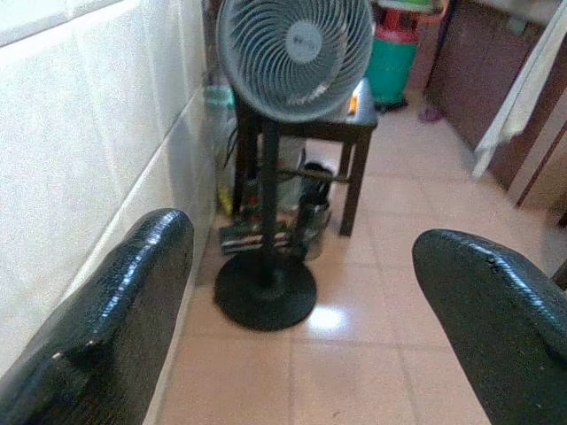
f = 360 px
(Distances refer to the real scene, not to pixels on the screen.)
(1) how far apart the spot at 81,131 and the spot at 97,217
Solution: 102 mm
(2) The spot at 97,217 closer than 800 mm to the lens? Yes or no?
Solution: Yes
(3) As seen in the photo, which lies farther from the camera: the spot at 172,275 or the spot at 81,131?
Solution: The spot at 81,131
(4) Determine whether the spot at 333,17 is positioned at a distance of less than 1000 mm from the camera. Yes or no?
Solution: Yes
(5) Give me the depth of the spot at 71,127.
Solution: 362 mm
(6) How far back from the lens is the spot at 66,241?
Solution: 367 mm
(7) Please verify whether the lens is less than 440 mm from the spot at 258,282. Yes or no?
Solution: No
